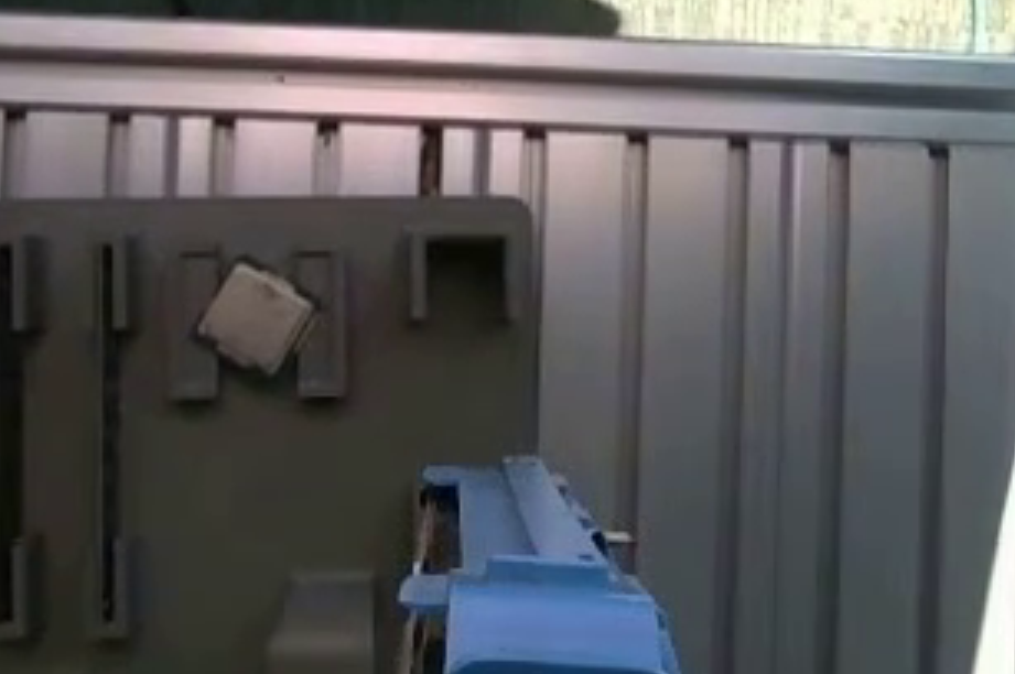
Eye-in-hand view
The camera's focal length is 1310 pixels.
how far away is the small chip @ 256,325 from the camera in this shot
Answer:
48.3 cm
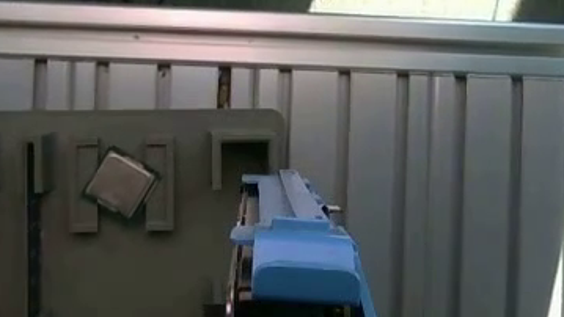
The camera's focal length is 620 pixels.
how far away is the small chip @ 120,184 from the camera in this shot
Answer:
38.6 cm
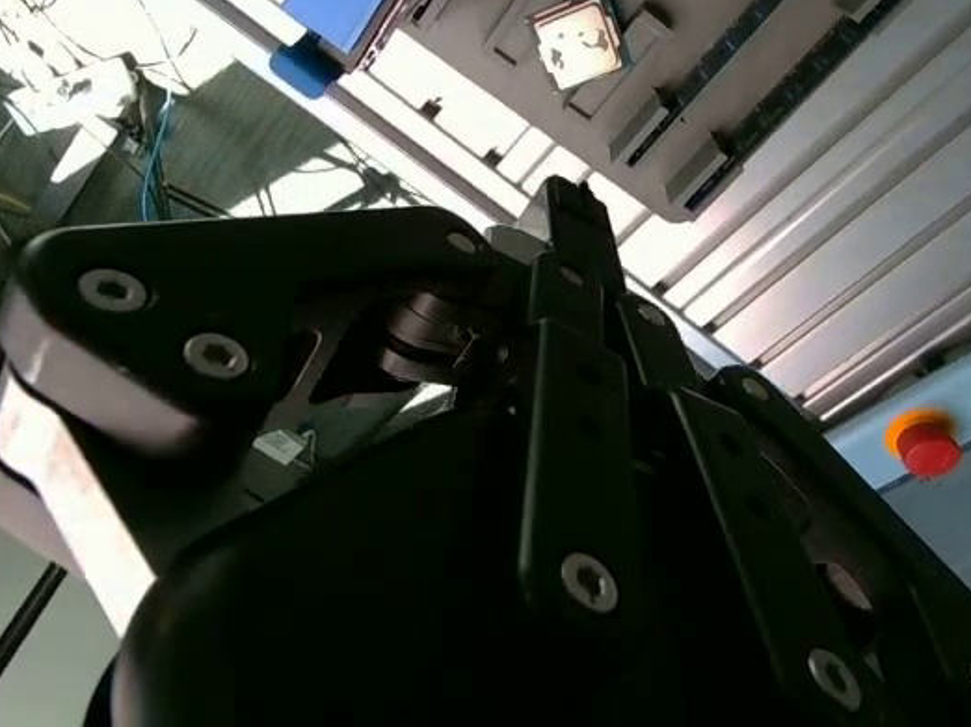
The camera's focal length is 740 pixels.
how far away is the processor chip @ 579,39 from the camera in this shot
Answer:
32.5 cm
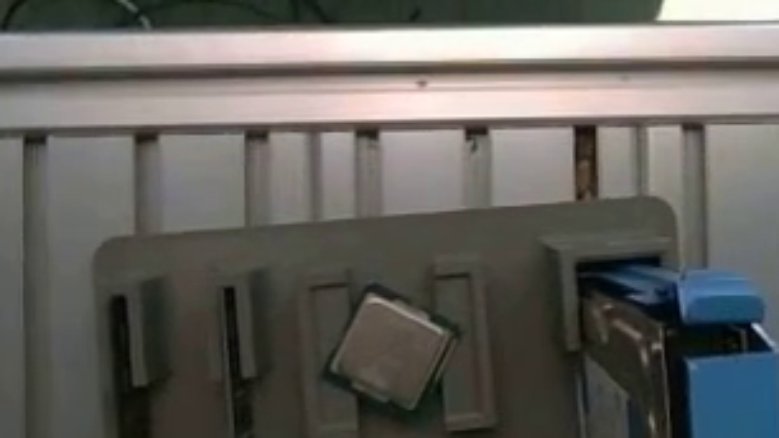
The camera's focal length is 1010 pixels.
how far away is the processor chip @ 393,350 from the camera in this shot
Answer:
34.6 cm
